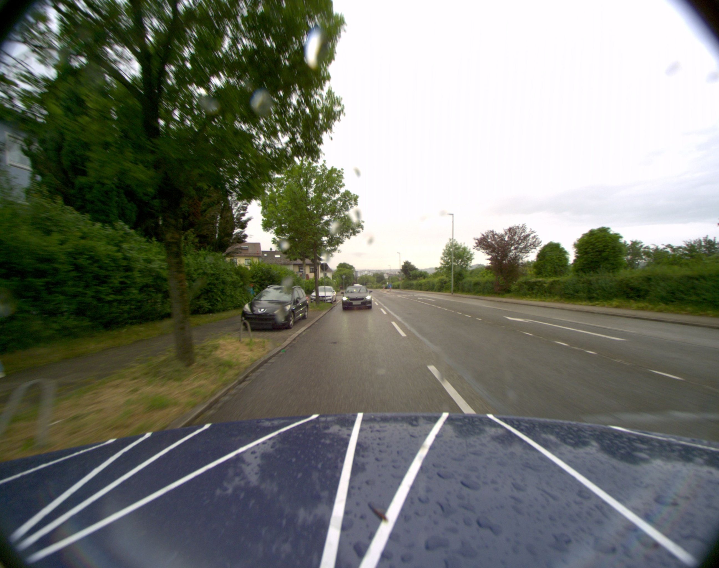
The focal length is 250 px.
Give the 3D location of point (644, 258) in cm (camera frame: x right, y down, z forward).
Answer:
(6475, -637, 5759)

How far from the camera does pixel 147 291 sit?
844cm

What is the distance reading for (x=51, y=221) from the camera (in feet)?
20.0

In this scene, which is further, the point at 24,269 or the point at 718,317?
the point at 718,317

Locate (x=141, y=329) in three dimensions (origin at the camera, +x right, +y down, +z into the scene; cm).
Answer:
(-740, 143, 850)

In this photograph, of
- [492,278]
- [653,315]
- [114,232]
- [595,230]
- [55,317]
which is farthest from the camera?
[492,278]

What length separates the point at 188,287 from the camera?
1018 centimetres

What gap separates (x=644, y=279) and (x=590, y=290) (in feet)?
10.2

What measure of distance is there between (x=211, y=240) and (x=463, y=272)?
2927cm

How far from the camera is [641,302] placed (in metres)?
12.4

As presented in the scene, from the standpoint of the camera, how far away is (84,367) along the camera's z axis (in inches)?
201

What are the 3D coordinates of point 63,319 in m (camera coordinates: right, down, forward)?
(-7.36, 0.81, 6.24)

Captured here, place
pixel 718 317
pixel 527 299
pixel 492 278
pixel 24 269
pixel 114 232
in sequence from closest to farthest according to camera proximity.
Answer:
pixel 24 269 → pixel 114 232 → pixel 718 317 → pixel 527 299 → pixel 492 278

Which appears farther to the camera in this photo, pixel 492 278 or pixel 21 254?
pixel 492 278

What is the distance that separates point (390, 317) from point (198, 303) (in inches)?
350

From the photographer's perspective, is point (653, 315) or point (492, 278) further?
point (492, 278)

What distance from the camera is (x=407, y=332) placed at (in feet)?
26.8

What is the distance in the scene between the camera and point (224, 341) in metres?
7.38

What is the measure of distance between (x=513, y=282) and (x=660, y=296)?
1414cm

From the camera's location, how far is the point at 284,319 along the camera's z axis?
852 centimetres

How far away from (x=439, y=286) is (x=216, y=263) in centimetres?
3522

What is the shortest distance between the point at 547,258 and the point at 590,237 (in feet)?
16.9

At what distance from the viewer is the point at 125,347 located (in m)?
6.69
